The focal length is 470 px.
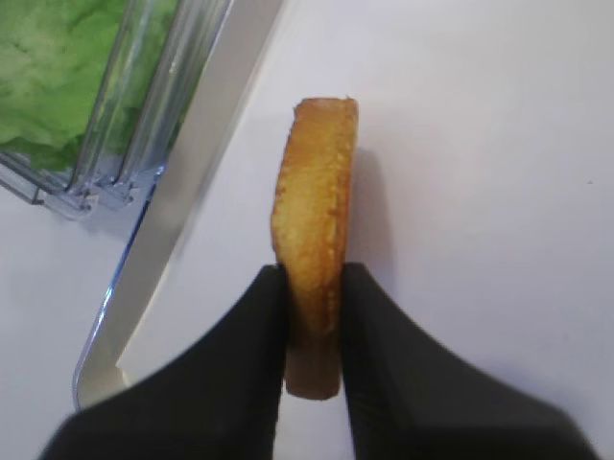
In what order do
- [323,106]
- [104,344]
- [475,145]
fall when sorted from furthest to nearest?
[104,344]
[475,145]
[323,106]

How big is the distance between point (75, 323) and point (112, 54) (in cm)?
18.0

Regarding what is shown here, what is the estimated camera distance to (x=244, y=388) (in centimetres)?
6.4

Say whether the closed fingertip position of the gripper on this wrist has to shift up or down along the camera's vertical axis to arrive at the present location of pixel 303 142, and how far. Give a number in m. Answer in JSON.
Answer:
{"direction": "up", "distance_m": 0.045}

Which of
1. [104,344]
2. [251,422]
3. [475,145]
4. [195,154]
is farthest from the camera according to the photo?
[104,344]

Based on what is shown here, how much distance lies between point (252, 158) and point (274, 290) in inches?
4.98

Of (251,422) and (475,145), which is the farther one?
(475,145)

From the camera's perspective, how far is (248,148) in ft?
0.721

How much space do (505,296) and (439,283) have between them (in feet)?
0.085

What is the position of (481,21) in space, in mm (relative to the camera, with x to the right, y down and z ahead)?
(67, -72, 182)

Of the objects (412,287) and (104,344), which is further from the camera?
(104,344)

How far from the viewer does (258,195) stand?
8.71 inches

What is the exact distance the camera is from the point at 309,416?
0.753ft

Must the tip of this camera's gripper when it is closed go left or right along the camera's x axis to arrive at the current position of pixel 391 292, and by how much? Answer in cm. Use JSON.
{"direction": "right", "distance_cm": 3.6}

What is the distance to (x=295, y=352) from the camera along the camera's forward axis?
120mm

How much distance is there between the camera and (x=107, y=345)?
0.809 ft

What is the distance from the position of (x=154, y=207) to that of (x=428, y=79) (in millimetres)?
134

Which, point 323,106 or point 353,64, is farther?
point 353,64

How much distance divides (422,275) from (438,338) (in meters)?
0.029

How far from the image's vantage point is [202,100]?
0.669 ft

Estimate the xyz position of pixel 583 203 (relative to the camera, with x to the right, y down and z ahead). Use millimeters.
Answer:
(105, -2, 180)

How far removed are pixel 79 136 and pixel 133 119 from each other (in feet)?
0.069

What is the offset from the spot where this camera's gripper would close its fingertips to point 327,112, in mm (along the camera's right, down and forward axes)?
(4, -55, 10)

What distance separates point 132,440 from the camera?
0.049 metres

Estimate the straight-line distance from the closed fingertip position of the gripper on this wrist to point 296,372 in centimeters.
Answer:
1.5

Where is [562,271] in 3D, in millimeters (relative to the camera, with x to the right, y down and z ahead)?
(100, 25, 186)

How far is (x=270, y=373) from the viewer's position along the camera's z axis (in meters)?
0.089
